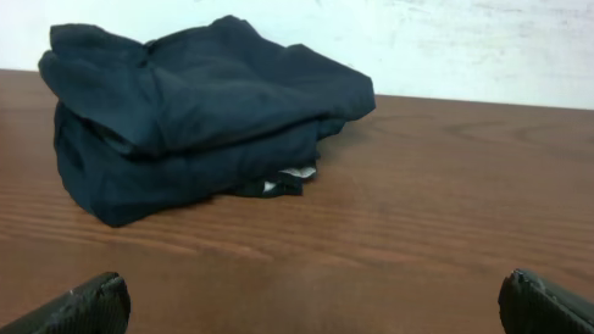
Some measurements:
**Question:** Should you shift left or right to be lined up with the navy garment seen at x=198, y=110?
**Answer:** Pretty sure it's left.

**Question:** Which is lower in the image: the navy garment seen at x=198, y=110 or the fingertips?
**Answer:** In the image, the fingertips appear lower than the navy garment seen at x=198, y=110.

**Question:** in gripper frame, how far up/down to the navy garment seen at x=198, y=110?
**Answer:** Move the gripper 30 mm down.

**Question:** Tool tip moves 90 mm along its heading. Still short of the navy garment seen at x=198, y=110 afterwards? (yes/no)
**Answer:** Yes.

